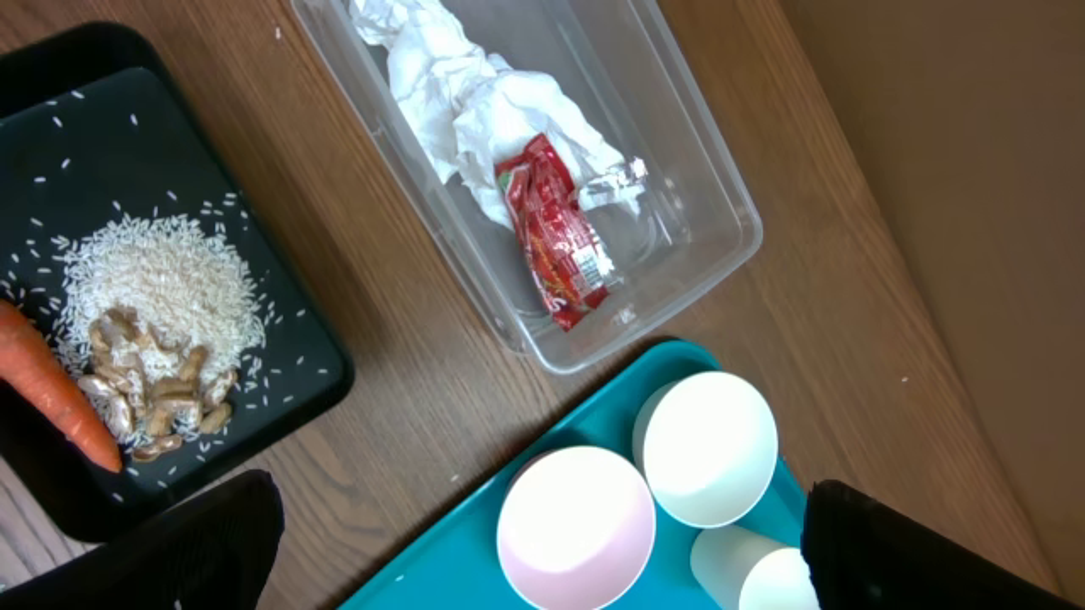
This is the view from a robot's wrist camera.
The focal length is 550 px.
How many centimeters is the carrot from the camera along each axis? The axes are x forward, y left, z up; give signed x, y, z.
(32.5, 30.6, -3.9)
Report x, y, z in centimeters for the red wrapper, relative to the camera, with axes x forward, y left, z up.
(40.8, -1.7, 3.7)
